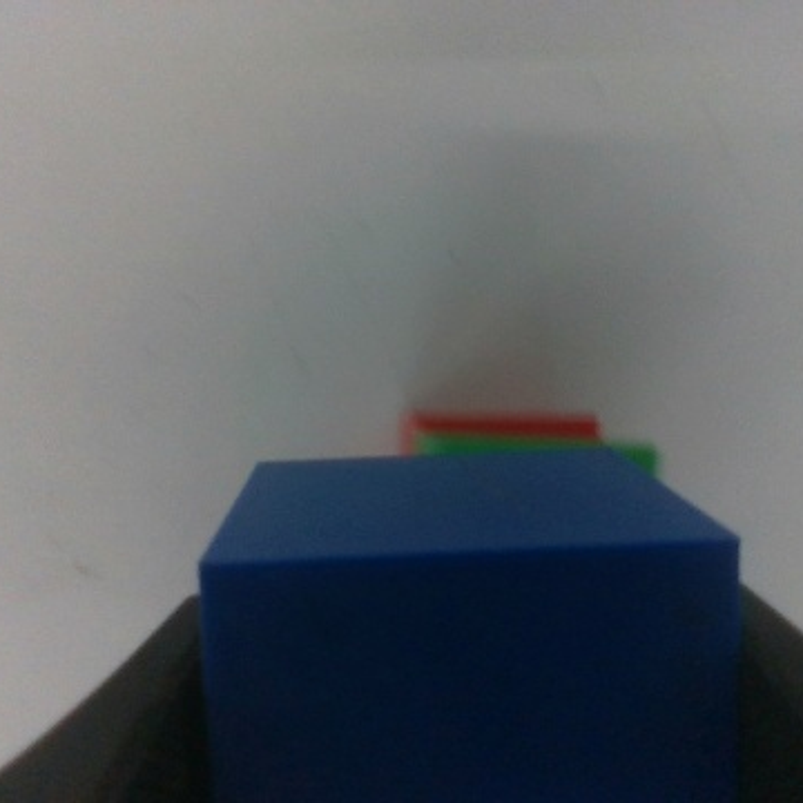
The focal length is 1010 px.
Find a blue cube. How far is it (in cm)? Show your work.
Position in the image: (469, 605)
Endpoints: (204, 626), (737, 626)
Size in the image = 737 - 204 = 533 px
True size ~ 5.2 cm
Distance from the camera = focal length * true size / size in the image = 1010 * 5.2 / 533 = 9.9 cm
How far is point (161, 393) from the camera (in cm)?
29.0
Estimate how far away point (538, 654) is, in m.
0.10
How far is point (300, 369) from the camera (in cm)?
29.4
